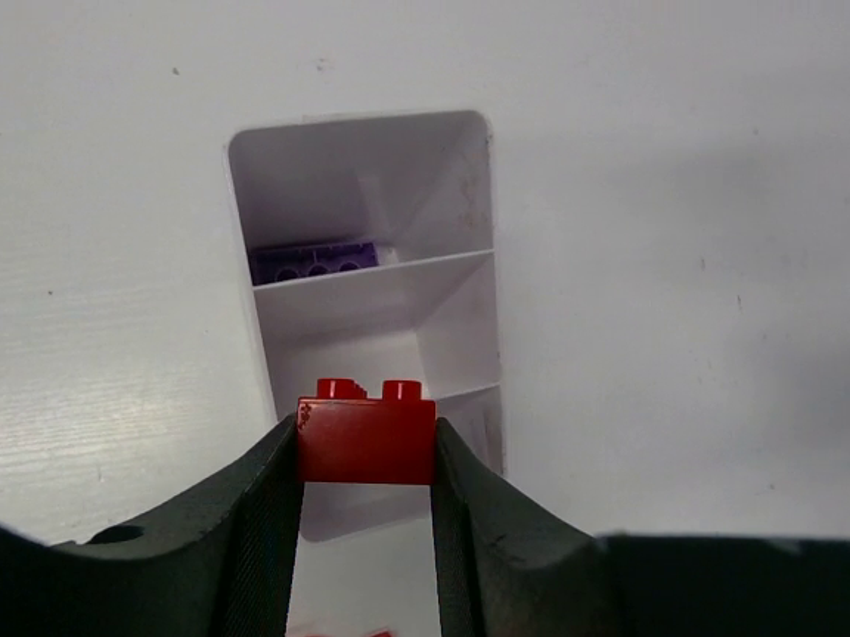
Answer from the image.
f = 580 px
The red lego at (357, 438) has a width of 0.7 inches.
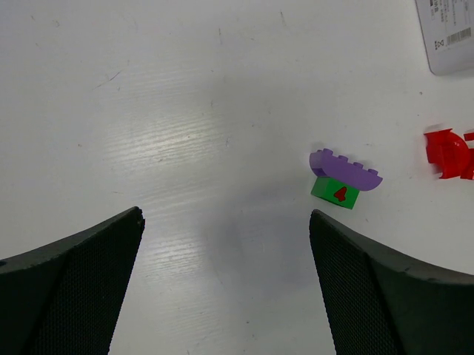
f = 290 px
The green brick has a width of 0.8 inches.
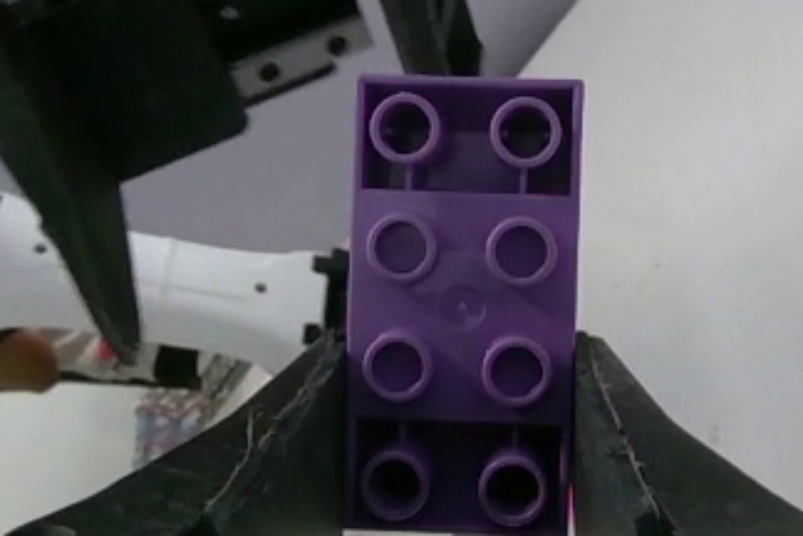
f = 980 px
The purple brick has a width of 1.2 inches.
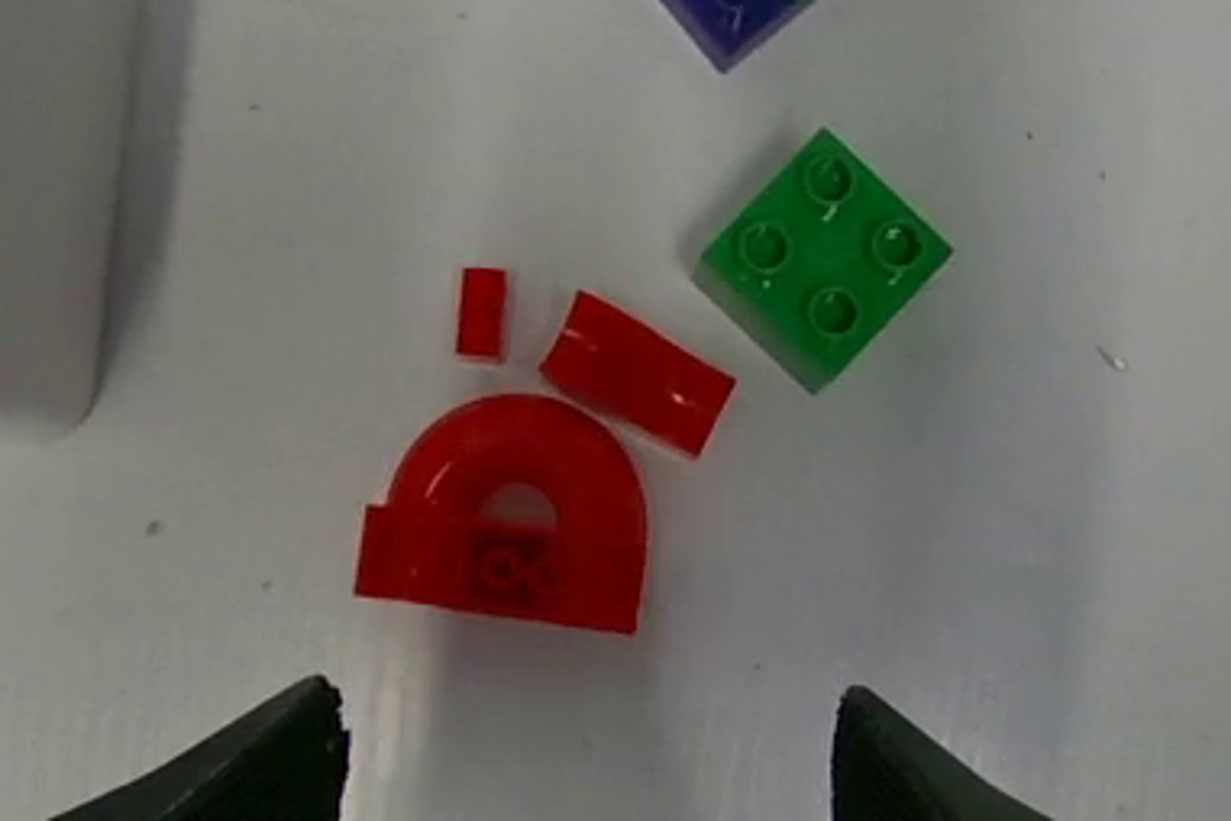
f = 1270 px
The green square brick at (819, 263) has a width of 1.3 inches.
